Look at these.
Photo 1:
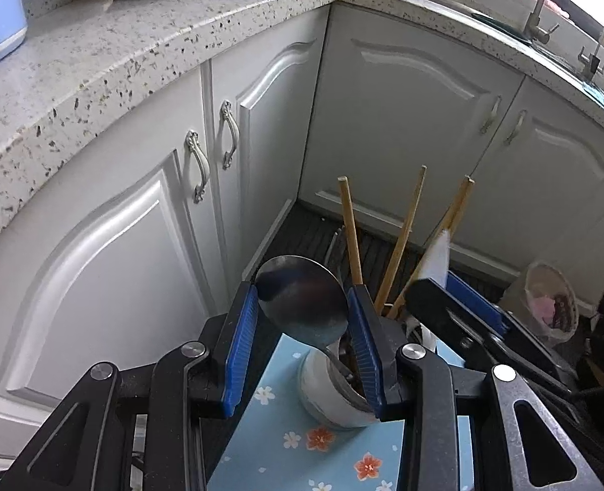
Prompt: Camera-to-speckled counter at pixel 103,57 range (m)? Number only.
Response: 0.156

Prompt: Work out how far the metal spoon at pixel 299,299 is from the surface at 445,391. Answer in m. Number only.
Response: 0.068

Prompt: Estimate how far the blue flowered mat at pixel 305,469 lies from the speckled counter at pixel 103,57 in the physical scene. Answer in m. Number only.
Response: 0.399

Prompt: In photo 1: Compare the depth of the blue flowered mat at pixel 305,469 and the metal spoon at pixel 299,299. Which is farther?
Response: blue flowered mat

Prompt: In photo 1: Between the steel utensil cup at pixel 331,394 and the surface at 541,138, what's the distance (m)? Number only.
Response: 0.736

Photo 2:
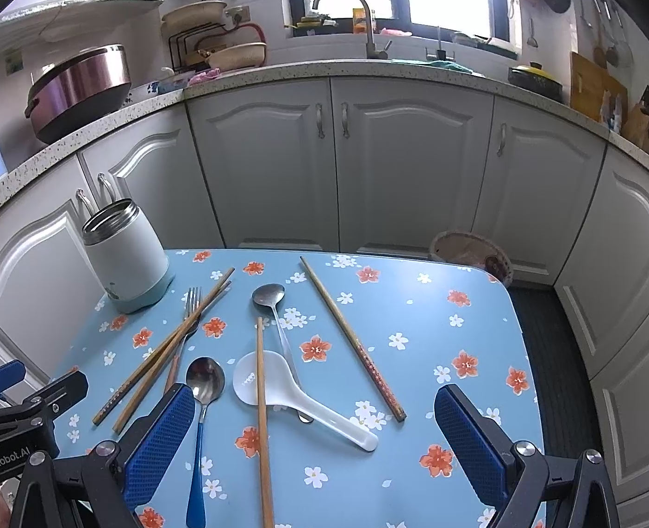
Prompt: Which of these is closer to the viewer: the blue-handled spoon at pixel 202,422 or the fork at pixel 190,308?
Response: blue-handled spoon

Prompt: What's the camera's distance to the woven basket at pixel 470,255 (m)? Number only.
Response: 0.866

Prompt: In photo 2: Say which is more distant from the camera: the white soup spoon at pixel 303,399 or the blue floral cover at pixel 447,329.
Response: blue floral cover

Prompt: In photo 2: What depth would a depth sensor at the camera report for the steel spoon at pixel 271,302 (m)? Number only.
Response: 0.307

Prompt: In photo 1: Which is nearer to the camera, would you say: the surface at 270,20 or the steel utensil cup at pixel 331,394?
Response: steel utensil cup at pixel 331,394

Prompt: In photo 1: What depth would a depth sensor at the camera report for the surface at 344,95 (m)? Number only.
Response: 0.692

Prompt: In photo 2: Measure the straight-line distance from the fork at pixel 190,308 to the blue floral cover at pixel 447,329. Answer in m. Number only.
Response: 0.298

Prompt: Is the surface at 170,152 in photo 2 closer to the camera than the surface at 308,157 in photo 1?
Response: yes

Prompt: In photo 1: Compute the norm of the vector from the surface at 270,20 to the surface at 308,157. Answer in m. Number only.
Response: 0.597

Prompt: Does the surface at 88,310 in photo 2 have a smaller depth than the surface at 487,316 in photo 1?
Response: no

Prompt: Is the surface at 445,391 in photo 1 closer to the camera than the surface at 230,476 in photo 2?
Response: yes

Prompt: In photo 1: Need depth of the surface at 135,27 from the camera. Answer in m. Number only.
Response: 0.195

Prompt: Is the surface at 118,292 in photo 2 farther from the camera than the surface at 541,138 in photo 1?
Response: no

